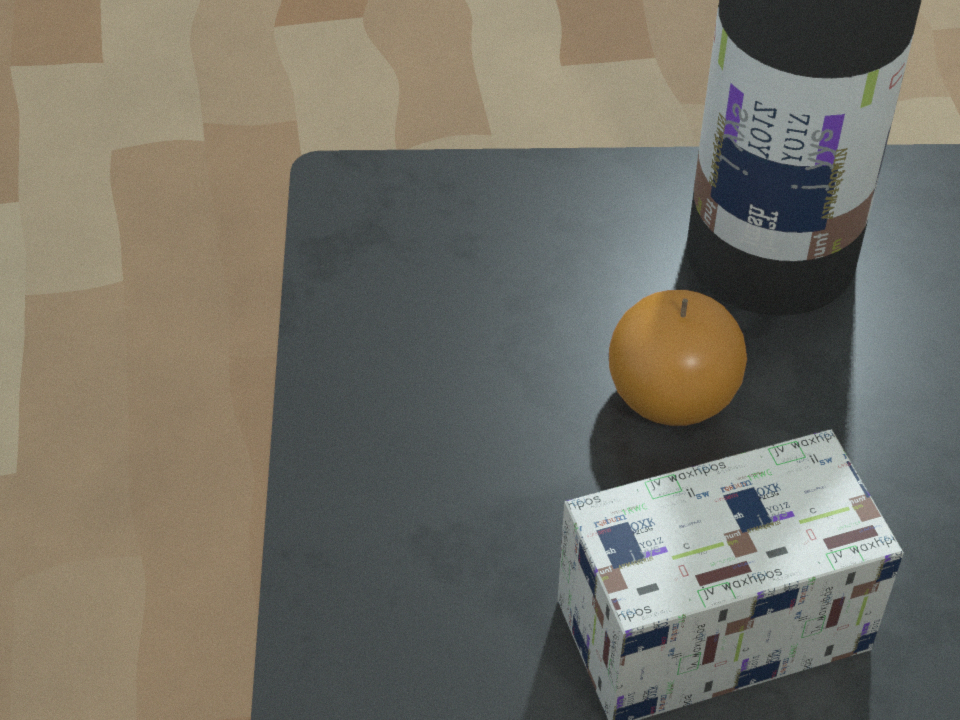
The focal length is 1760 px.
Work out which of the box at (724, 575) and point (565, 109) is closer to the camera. The box at (724, 575) is nearer.
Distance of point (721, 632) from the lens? About 702 millimeters.
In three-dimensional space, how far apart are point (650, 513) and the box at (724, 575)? Just about 40 millimeters.
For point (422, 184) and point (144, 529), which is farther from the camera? Farther: point (422, 184)
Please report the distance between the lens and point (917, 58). Looks like 1013 millimeters.
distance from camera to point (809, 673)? Estimated at 752 millimeters.
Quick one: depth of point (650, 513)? 713 millimeters, roughly.
